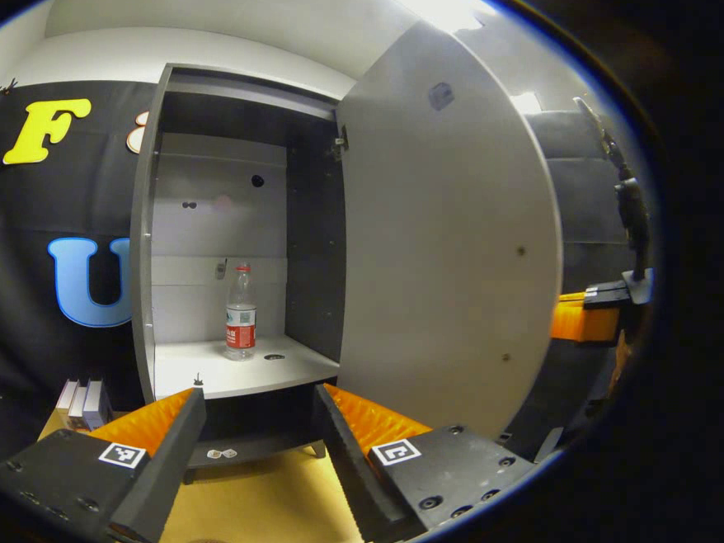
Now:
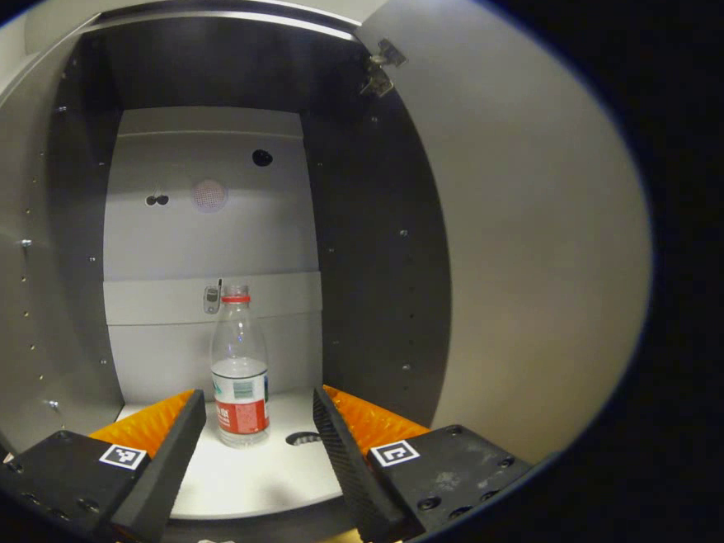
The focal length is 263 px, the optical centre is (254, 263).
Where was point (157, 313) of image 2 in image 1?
[186, 277]
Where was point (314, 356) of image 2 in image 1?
[280, 312]
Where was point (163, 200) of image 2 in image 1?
[193, 205]
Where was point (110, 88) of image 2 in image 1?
[162, 122]
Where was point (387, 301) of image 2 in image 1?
[321, 275]
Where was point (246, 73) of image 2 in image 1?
[257, 126]
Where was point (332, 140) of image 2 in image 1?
[305, 178]
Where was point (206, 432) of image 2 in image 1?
[215, 352]
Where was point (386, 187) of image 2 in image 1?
[327, 216]
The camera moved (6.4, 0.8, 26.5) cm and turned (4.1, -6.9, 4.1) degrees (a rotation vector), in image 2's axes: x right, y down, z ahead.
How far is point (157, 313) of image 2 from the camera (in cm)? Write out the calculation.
In image 1: (186, 277)
Lens distortion: too large to triangulate
Depth by eye ≈ 38.3 cm
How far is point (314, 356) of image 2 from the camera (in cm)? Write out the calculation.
In image 1: (280, 312)
Lens distortion: too large to triangulate
Depth by eye ≈ 43.8 cm
